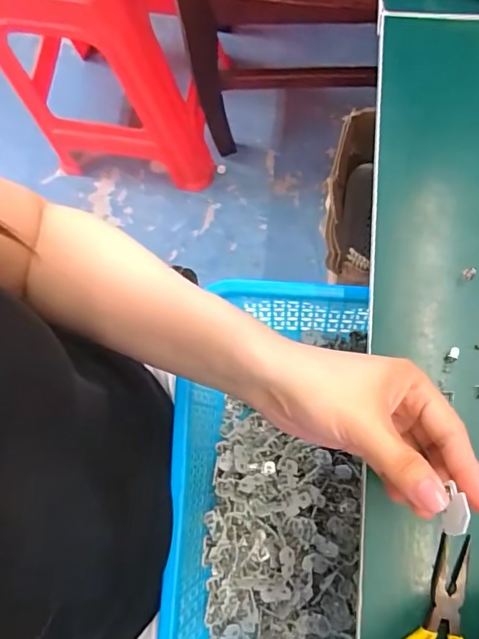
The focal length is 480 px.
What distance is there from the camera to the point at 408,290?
327 millimetres

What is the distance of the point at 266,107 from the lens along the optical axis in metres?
1.177

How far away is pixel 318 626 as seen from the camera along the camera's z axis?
1.294 ft

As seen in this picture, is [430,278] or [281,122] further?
[281,122]

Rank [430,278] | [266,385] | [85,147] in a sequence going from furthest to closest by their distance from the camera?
[85,147]
[430,278]
[266,385]

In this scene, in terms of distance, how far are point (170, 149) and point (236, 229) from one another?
0.223 m

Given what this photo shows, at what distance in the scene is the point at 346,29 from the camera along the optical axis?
111.0 centimetres

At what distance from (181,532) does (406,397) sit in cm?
22.9

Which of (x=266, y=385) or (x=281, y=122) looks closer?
(x=266, y=385)

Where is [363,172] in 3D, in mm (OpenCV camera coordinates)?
(240, -264, 906)

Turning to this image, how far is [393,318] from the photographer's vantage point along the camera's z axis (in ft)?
1.069

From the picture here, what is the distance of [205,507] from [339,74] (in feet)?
2.824

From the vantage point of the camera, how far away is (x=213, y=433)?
0.452m

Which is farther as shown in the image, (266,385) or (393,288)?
(393,288)

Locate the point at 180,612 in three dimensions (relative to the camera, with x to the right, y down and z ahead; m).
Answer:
(-0.043, 0.232, 0.367)

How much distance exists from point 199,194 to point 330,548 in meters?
0.966

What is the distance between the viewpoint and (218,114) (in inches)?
43.55

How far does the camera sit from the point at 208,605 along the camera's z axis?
41.5 centimetres

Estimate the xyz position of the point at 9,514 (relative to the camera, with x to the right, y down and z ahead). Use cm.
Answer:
(-10.3, 9.4, 23.8)

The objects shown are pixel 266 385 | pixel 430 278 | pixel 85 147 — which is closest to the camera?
pixel 266 385

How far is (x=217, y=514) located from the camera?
0.422 m

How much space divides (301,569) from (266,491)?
7.5 cm

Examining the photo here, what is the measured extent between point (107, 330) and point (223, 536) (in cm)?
21.4
